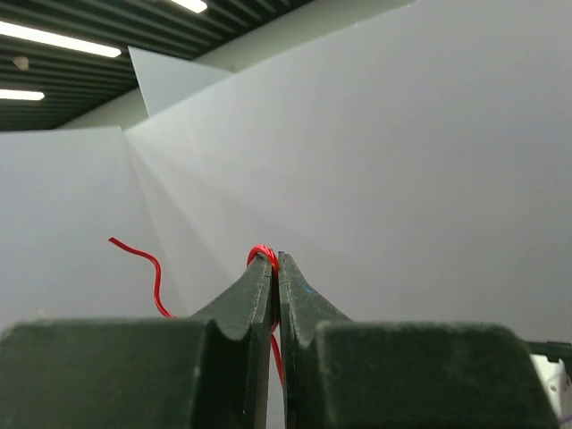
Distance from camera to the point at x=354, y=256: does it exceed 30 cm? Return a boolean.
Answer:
true
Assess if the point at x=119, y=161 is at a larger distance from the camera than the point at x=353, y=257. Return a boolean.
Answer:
true
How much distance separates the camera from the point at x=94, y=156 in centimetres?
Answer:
roughly 86.7 cm
